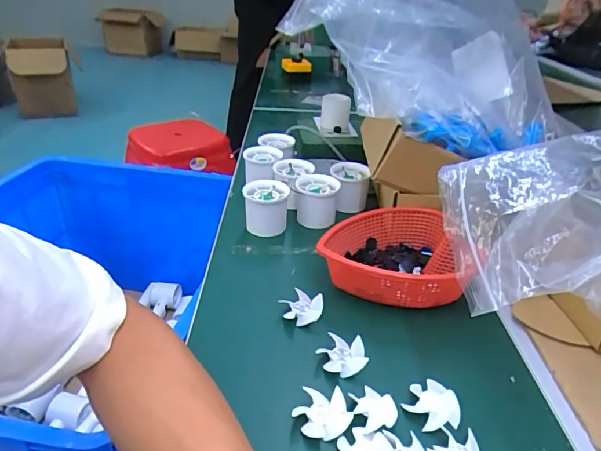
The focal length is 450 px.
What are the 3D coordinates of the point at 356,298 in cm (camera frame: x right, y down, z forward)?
(5.6, 7.4, 45.7)

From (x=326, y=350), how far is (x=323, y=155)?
38.0 centimetres

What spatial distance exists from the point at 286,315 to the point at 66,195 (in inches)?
28.03

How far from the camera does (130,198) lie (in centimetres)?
93.5

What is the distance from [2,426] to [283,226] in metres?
0.346

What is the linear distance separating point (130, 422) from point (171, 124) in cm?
127.9

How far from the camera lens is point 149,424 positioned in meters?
0.277

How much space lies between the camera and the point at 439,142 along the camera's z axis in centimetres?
47.1

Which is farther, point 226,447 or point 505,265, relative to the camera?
point 505,265

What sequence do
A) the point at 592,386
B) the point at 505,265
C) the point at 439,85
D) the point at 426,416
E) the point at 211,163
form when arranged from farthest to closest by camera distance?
the point at 211,163, the point at 439,85, the point at 592,386, the point at 426,416, the point at 505,265

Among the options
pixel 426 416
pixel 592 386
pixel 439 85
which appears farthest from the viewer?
pixel 439 85

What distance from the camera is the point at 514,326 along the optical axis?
425 mm

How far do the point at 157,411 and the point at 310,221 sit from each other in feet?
1.231

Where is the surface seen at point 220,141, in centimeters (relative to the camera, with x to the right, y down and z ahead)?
(-25.3, -26.5, 142.8)

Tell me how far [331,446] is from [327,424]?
1.5 centimetres

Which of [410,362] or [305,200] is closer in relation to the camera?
[410,362]

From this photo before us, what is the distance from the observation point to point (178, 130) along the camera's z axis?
1432 millimetres

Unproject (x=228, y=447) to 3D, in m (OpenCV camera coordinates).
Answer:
(-0.042, 0.130, 0.265)

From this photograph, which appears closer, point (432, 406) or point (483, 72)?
point (432, 406)

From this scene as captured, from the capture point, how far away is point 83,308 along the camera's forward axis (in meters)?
0.300

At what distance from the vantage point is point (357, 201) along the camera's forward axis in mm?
631

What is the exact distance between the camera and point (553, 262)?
11.69 inches

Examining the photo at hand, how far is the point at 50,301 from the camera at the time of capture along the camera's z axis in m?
0.278
